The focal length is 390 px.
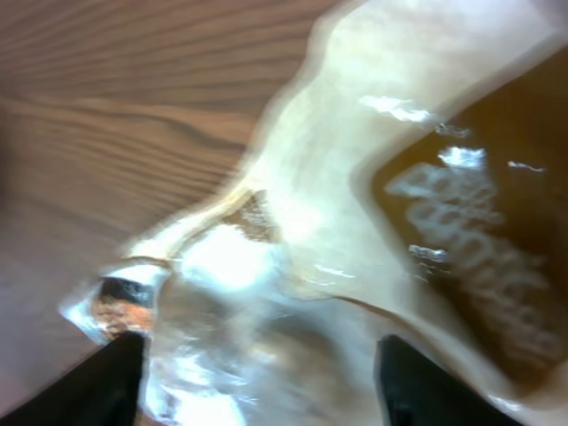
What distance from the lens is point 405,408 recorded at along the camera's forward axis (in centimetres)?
8.0

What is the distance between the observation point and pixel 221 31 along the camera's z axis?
152 millimetres

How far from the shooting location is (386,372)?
0.299 feet

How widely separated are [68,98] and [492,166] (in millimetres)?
220

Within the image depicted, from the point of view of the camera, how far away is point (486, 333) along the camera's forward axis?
0.356 ft

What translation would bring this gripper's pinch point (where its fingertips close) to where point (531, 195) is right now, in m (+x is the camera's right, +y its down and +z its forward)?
(0.071, -0.039, 0.010)

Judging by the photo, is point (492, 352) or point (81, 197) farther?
point (81, 197)

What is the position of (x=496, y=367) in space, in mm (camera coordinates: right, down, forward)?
(58, 42, 107)

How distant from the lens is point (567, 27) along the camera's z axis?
99 millimetres

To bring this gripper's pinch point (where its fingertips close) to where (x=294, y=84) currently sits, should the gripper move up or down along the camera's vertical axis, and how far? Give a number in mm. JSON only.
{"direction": "up", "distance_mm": 81}

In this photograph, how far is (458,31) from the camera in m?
0.107

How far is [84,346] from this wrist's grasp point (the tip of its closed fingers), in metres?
0.232

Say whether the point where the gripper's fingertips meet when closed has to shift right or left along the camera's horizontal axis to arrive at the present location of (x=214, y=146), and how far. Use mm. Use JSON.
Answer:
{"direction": "left", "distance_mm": 25}

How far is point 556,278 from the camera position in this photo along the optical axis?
105 mm

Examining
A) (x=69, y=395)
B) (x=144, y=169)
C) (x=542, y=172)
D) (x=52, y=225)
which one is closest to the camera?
(x=69, y=395)

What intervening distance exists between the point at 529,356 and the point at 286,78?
0.375 feet

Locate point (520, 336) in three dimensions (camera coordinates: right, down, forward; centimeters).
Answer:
(6.2, 3.2, 10.3)

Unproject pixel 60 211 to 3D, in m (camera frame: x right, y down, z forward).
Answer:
(-0.149, -0.001, 0.247)

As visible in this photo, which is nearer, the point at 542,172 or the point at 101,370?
the point at 101,370

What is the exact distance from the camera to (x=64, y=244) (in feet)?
0.832

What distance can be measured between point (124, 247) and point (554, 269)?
0.199 metres

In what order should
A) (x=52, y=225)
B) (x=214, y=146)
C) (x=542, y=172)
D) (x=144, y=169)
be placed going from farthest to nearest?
(x=52, y=225) → (x=144, y=169) → (x=214, y=146) → (x=542, y=172)

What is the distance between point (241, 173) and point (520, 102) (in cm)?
9.7

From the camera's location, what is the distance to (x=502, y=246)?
10.9 centimetres

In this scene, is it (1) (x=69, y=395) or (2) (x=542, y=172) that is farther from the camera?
(2) (x=542, y=172)

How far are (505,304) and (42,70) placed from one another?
264mm

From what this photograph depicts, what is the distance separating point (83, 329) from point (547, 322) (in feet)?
0.895
